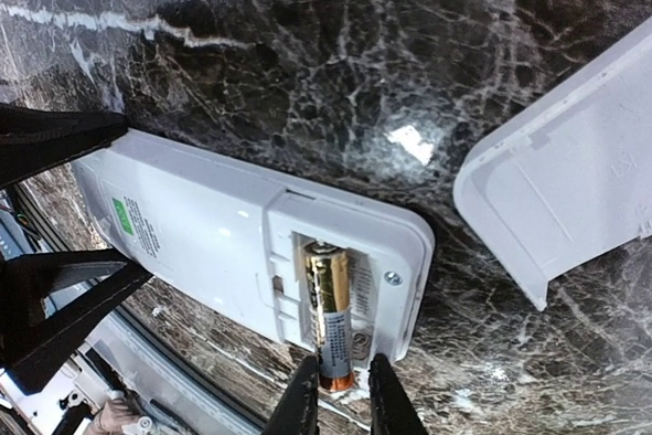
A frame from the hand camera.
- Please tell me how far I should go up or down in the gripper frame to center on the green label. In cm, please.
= 2.7 up
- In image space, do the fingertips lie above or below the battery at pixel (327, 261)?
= below
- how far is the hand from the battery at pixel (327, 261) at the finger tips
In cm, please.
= 3.6
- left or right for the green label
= left
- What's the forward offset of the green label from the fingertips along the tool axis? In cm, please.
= 3.7
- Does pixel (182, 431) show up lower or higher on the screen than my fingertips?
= lower
